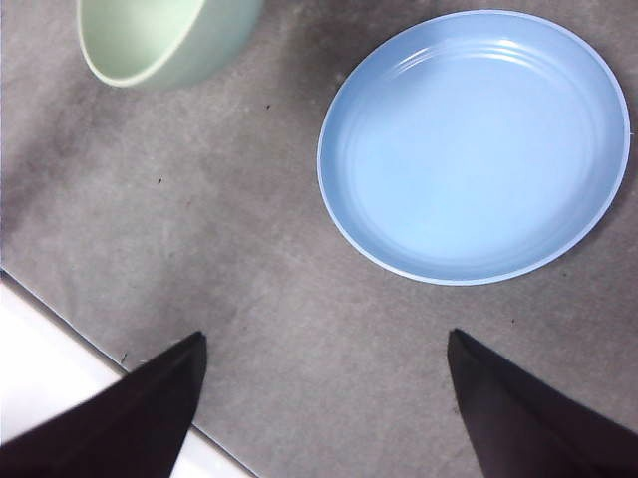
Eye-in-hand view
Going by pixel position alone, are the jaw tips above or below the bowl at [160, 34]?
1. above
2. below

2

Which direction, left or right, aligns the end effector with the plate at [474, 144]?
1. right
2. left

1

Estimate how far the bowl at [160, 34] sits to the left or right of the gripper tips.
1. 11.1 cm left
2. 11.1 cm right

1

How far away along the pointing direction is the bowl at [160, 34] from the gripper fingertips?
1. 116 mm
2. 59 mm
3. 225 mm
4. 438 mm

3

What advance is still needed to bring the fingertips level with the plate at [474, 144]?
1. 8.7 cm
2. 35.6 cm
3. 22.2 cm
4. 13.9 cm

3

